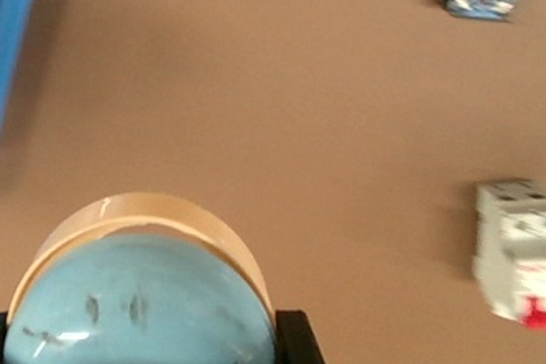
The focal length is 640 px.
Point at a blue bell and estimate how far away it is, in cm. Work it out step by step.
Pixel: (142, 350)
Edges: (5, 345), (275, 345)
Size in the image = 275 − 5 = 270 px
True size ≈ 5.5 cm
Distance from the camera = focal length × true size / size in the image = 640 × 5.5 / 270 = 13.0 cm
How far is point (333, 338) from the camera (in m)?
0.472
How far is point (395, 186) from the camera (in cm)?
42.2
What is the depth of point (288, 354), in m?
0.131
